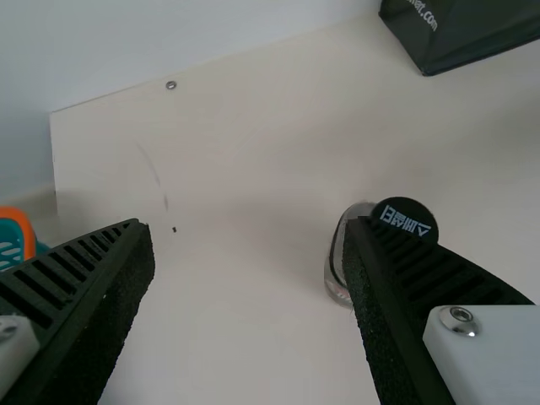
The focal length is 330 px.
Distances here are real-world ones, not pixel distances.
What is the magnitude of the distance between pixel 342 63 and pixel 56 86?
37.2 cm

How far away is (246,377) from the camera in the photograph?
0.31 m

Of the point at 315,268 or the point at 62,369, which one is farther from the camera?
the point at 315,268

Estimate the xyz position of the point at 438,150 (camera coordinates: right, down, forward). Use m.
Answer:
(0.197, -0.055, 0.383)

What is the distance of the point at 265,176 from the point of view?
0.39m

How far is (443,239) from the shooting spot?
0.34 m

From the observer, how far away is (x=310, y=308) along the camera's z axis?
0.33 metres

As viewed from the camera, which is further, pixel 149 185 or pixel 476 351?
pixel 149 185

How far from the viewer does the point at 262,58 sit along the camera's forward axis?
457 millimetres

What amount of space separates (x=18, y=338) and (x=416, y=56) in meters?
0.48

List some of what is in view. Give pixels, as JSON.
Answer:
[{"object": "bottle", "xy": [339, 272]}]

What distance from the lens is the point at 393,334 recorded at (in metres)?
0.07

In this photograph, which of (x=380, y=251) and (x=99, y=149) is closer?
(x=380, y=251)

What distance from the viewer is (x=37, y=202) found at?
558mm

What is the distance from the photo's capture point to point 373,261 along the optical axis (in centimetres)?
9.5

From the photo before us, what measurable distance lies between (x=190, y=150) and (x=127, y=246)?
31.8cm

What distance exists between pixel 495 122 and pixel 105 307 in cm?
45.6

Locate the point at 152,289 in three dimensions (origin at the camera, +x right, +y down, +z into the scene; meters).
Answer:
(-0.124, 0.097, 0.344)
